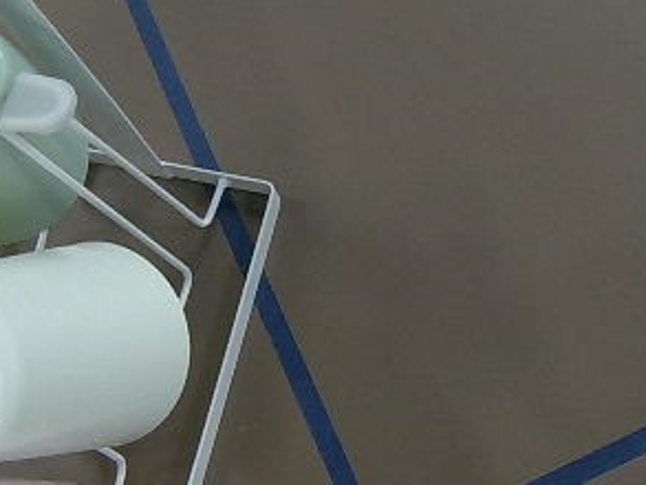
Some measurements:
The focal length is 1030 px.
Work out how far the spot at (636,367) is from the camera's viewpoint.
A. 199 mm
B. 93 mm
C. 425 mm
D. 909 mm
C
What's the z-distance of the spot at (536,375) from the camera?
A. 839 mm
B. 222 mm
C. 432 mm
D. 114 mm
C
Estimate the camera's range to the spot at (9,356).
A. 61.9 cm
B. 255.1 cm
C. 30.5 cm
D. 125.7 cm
C
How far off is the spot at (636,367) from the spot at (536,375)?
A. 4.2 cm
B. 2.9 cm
A
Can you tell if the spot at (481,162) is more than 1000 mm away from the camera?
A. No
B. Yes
A
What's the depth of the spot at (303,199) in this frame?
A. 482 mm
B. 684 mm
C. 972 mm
A
